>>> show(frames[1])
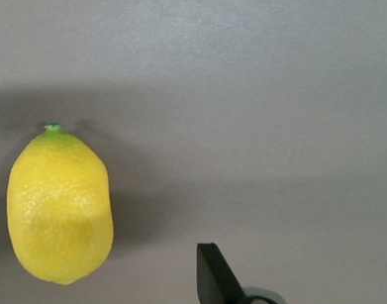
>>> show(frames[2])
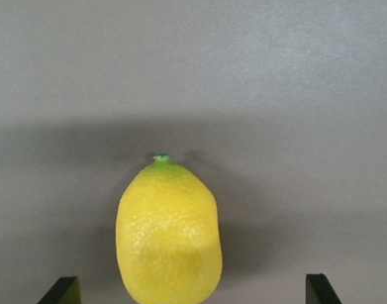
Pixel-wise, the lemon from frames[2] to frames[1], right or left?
left

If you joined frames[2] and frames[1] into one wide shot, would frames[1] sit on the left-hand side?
no

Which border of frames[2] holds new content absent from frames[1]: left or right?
left

